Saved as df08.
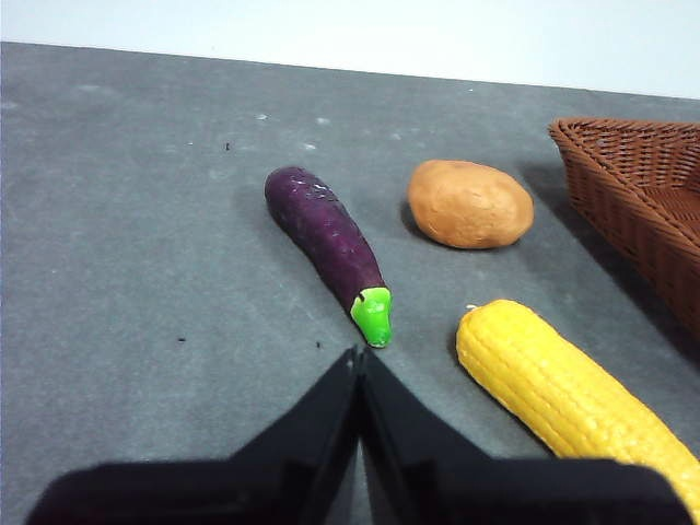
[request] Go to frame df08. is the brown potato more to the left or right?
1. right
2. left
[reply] 1
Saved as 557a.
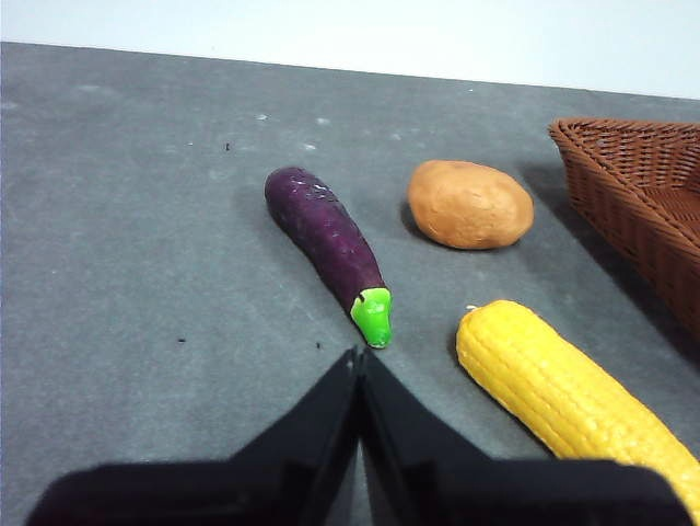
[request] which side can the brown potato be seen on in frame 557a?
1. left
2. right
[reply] 2
